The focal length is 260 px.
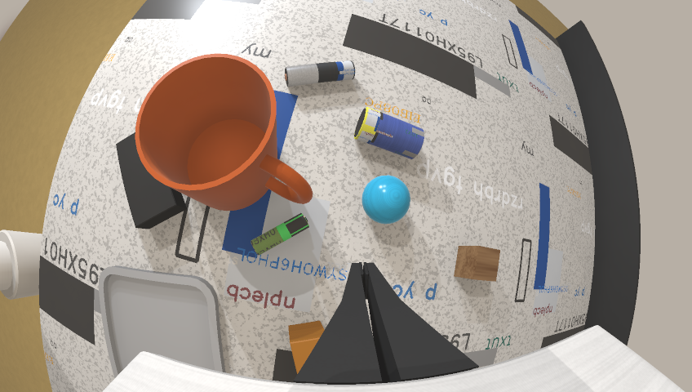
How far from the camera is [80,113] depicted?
174 millimetres

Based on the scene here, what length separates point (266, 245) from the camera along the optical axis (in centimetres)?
19.9

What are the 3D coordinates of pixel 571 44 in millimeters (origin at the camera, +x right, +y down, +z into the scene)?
(637, -427, 427)

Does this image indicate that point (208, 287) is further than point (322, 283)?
No

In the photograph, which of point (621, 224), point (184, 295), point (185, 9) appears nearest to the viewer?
point (184, 295)

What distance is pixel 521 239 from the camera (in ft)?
0.940

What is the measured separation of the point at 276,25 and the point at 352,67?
11.6 cm

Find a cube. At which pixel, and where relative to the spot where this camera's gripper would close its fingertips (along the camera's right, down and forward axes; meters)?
[476, 263], offset (0.119, 0.021, 0.080)

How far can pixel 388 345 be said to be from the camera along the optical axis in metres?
0.064

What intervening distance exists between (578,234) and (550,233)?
0.399ft

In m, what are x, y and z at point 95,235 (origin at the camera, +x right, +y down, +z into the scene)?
(-0.252, 0.040, 0.166)

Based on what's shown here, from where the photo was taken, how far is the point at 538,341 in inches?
10.77

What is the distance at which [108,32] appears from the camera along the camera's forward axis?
0.967 m

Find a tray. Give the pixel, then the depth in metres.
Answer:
[160,317], 0.171 metres

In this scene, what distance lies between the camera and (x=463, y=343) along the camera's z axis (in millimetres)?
241

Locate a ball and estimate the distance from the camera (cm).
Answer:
[386,199], 20.1 cm

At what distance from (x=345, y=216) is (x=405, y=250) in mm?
68

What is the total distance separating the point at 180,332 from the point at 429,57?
0.424 metres

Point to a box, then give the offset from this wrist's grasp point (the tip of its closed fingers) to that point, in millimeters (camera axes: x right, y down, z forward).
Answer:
(145, 189), offset (-177, -51, 25)

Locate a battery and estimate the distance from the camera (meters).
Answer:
[280, 233], 0.203 meters

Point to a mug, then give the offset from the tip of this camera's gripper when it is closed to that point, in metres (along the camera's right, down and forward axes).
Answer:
[215, 134], offset (-0.130, -0.102, 0.069)

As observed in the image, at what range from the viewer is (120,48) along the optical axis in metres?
0.196

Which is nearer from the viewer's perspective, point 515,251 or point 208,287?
point 208,287
